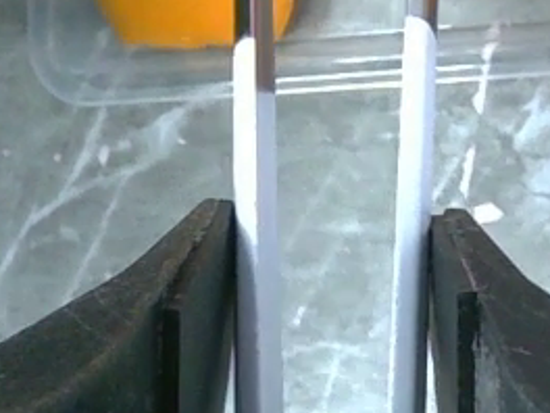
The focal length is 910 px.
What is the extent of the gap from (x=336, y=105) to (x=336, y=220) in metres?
0.040

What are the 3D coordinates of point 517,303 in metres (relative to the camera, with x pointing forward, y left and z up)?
(0.099, -0.027, -0.011)

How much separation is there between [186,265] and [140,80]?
233 millimetres

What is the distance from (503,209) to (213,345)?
188 mm

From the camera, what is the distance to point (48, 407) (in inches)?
2.71

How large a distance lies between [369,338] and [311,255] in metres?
0.035

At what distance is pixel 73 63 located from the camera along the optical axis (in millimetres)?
352

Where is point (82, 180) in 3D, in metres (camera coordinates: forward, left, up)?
(0.352, 0.072, 0.011)

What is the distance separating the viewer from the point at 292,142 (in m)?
0.321

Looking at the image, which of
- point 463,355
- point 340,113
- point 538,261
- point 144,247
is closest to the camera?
point 463,355

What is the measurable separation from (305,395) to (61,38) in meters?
0.163

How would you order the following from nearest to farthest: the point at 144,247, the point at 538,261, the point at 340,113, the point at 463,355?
1. the point at 463,355
2. the point at 538,261
3. the point at 340,113
4. the point at 144,247

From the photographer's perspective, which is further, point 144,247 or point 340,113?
point 144,247

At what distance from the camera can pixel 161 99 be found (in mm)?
340

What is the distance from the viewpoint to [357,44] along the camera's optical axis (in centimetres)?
31.3

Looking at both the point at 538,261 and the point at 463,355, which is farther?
the point at 538,261

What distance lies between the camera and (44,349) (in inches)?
3.67

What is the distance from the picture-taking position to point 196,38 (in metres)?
0.313

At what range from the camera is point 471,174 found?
0.299 metres

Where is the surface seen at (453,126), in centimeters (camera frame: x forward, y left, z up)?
(30.1, -6.0, 2.7)

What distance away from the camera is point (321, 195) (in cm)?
31.8

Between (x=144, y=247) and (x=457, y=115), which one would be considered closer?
(x=457, y=115)

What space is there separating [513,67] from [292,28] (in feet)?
0.263
